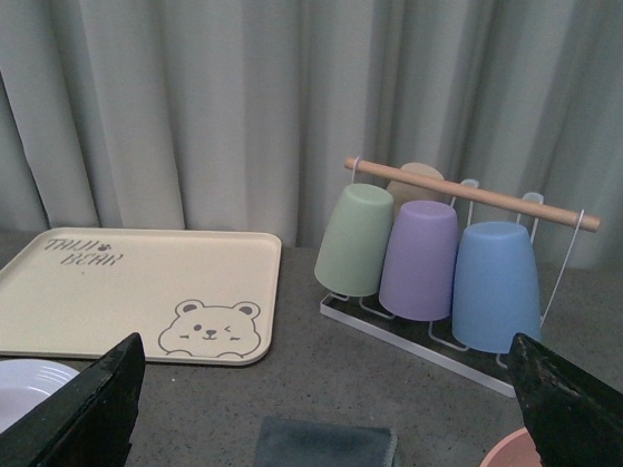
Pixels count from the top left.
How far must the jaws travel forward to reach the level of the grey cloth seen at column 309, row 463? 0.151m
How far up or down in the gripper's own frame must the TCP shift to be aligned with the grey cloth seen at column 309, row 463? down: 0.270m
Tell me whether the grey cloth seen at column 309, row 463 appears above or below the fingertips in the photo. below
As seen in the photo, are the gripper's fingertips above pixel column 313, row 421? yes
